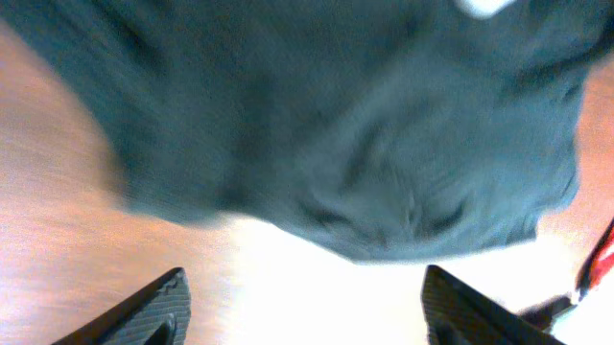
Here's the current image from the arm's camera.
1. Does the black garment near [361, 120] sit on the left-hand side of the gripper in this picture?
A: Yes B: No
B
2. How far back from the lens is the black garment?
A: 8.3 cm B: 16.1 cm C: 4.3 cm
B
3. In the wrist image, what vertical offset does the black garment have from the end effector's pointing axis?
A: down: 2.6 cm B: up: 2.6 cm
B
